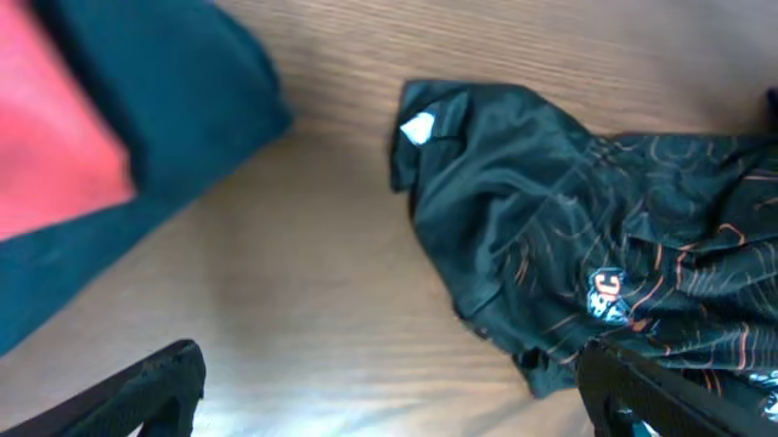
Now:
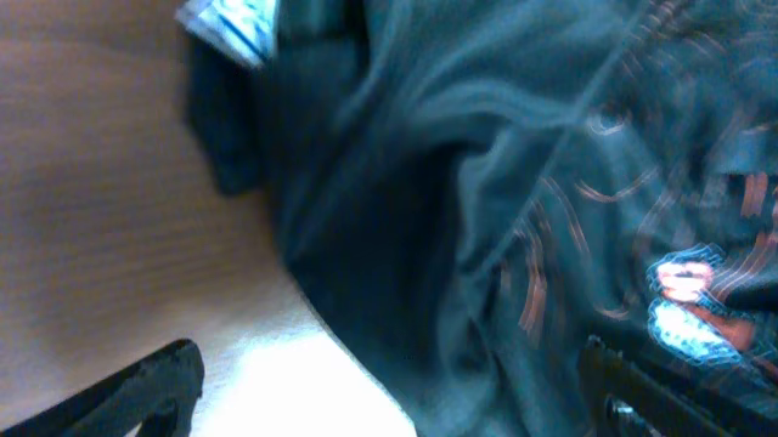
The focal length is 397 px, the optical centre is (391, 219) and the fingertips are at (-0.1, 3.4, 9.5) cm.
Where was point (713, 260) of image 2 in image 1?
[621, 276]
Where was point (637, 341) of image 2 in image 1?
[579, 310]
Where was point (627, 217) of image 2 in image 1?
[577, 248]
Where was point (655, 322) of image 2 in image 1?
[590, 303]
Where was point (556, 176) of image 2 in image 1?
[540, 219]
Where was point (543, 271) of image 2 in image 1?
[528, 259]
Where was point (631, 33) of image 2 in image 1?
[583, 160]
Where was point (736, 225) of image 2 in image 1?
[642, 271]
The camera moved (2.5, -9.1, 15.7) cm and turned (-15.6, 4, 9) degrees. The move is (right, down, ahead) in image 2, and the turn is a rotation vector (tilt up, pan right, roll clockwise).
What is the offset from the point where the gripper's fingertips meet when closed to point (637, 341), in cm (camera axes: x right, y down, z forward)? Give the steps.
Same point in image 1: (579, 310)
Lens distortion: small
Corrected for the turn = (579, 310) rotated by (15.6, -4, -9) degrees = (547, 173)
Disparity in y = 173 - 341 = -168 px
Pixels from centre = 173 - 219 = -46 px
Depth = (focal length · move down - pixels from centre · move ahead) / disparity = (397 · (-9.1) - (-46) · 15.7) / (-168) = (-3612.7 - (-722.2)) / (-168) = -2890.5 / (-168) = 17.2 cm
Right of the camera ≈ 10.8 cm
Down from the camera ≈ 5.4 cm
From the fingertips = (right, down, depth) - fingertips = (10.8, 5.4, 17.2) - (-0.1, 3.4, 9.5) = (10.9, 2.0, 7.7) cm
Between the fingers? no
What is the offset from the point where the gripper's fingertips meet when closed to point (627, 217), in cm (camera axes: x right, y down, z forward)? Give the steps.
Same point in image 1: (577, 248)
Lens distortion: small
Corrected for the turn = (577, 248) rotated by (15.6, -4, -9) degrees = (542, 112)
Disparity in y = 112 - 217 = -105 px
Pixels from centre = 112 - 219 = -107 px
Depth = (focal length · move down - pixels from centre · move ahead) / disparity = (397 · (-9.1) - (-107) · 15.7) / (-105) = (-3612.7 - (-1679.9)) / (-105) = -1932.8 / (-105) = 18.4 cm
Right of the camera ≈ 11.1 cm
Down from the camera ≈ -0.1 cm
From the fingertips = (right, down, depth) - fingertips = (11.1, -0.1, 18.4) - (-0.1, 3.4, 9.5) = (11.2, -3.5, 8.9) cm
Between the fingers? no
